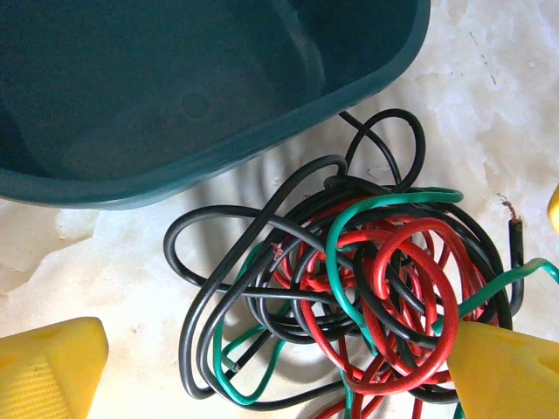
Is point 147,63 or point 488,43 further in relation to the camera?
point 488,43

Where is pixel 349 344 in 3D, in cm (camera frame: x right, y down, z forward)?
(3.4, 5.9, 15.4)

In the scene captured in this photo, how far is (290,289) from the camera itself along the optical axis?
11.3 cm

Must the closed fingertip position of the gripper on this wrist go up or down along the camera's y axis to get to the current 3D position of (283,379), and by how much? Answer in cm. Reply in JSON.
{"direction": "down", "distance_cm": 3.6}

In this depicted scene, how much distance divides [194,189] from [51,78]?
0.072 metres

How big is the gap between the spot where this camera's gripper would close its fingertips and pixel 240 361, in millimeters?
47

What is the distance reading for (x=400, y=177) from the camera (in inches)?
6.82

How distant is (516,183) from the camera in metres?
0.205

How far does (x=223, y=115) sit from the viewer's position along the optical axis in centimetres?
15.6

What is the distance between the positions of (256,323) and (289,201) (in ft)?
0.183

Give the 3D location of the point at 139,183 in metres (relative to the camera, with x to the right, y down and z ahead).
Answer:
(-0.035, -0.007, 0.089)

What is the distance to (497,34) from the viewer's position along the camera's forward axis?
0.741 ft

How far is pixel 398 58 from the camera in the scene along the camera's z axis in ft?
0.378

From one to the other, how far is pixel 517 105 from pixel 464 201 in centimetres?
8.5

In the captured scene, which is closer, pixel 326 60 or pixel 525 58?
pixel 326 60

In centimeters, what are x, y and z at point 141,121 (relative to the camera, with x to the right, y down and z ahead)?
(-5.6, -3.8, 14.5)

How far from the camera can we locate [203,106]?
15.5 centimetres

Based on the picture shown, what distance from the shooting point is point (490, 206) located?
0.640ft

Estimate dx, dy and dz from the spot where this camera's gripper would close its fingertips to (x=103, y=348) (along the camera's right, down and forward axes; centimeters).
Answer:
(-4.8, 0.4, 0.1)

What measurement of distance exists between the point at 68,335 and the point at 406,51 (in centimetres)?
13.0

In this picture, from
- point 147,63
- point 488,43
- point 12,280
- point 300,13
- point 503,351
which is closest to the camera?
point 503,351

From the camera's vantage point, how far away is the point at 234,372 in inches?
5.16

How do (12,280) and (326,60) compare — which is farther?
(326,60)

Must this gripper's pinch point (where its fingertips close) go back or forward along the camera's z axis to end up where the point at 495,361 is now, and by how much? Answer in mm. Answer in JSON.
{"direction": "back", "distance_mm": 18}

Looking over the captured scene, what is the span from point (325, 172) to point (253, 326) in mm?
79

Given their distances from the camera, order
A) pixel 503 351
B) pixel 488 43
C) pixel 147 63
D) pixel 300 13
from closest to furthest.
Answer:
pixel 503 351, pixel 147 63, pixel 300 13, pixel 488 43

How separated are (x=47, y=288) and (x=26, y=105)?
0.072 meters
